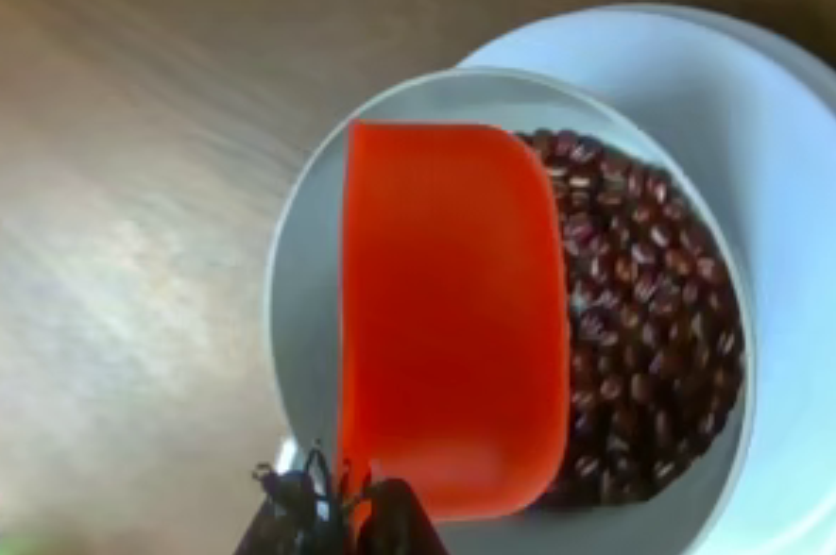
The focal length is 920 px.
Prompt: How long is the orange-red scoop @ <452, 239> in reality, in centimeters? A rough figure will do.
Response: Estimated 5 cm.

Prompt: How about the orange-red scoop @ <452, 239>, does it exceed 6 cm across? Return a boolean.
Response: false

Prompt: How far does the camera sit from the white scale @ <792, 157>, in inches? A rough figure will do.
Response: The white scale @ <792, 157> sits about 8 in away.

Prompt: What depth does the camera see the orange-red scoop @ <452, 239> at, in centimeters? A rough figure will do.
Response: It's 11 cm away.

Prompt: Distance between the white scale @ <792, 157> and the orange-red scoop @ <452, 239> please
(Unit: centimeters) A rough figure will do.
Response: They're about 13 cm apart.

